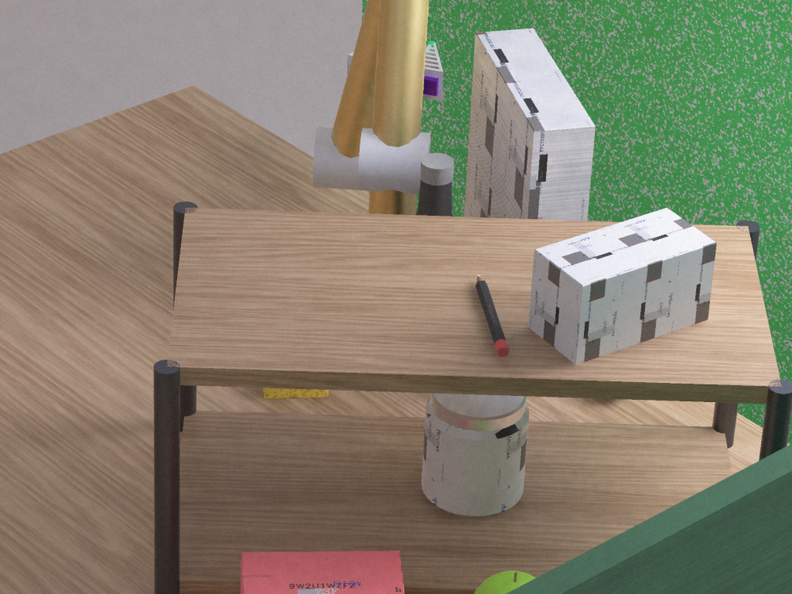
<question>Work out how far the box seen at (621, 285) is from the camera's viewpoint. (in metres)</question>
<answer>2.33 meters from the camera.</answer>
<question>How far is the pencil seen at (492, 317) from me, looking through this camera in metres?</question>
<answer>It's 2.38 meters away.</answer>
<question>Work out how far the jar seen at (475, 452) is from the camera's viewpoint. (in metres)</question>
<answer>About 2.48 meters.</answer>
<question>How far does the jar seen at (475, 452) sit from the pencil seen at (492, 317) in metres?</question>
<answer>Roughly 0.15 meters in a straight line.</answer>
